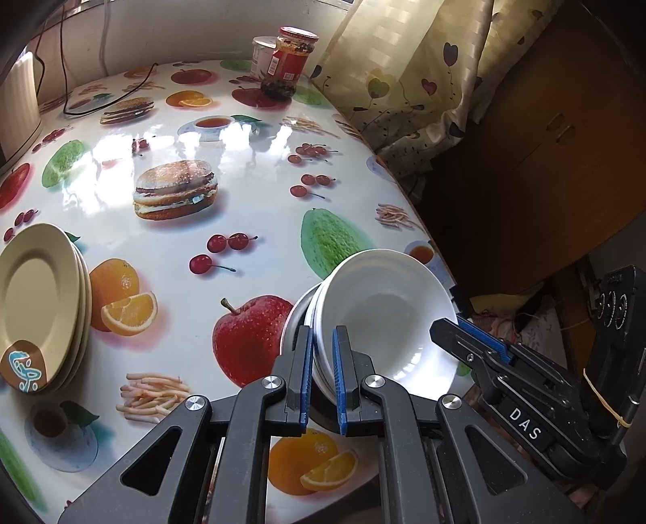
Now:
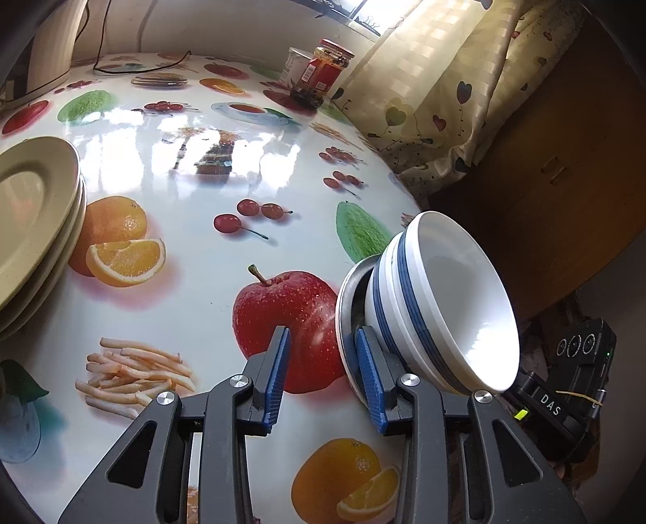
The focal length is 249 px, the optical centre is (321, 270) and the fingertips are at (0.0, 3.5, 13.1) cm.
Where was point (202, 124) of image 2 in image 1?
[170, 158]
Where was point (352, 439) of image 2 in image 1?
[311, 429]
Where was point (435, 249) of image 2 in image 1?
[362, 287]
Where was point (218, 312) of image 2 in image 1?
[202, 342]
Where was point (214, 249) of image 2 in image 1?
[192, 290]
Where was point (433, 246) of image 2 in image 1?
[360, 285]
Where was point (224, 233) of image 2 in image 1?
[198, 274]
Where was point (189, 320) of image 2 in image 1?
[182, 351]
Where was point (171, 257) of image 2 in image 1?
[162, 304]
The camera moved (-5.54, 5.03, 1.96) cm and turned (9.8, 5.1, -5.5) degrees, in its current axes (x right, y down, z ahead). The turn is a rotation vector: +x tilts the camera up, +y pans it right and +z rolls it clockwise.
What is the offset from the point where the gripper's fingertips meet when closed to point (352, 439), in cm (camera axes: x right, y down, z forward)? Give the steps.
In image 1: (311, 429)
Lens distortion: too large to triangulate
Depth by eye ≈ 12.9 cm
Right of the camera ≈ 1.9 cm
Down from the camera ≈ 10.6 cm
Offset = (right, down, depth) - fingertips = (1.9, 10.6, 12.9) - (0.0, 3.5, 13.1) = (1.9, 7.1, -0.2) cm
If I closed now, would that point be between the fingertips? no
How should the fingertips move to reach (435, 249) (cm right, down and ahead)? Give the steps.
In image 1: (362, 287)
Lens distortion: too large to triangulate
Depth by eye ≈ 14.7 cm
Right of the camera ≈ 7.3 cm
Down from the camera ≈ -1.4 cm
Offset = (right, down, depth) - fingertips = (7.3, -1.4, 14.7) - (0.0, 3.5, 13.1) = (7.3, -4.9, 1.6) cm
If I closed now, would that point be between the fingertips? no
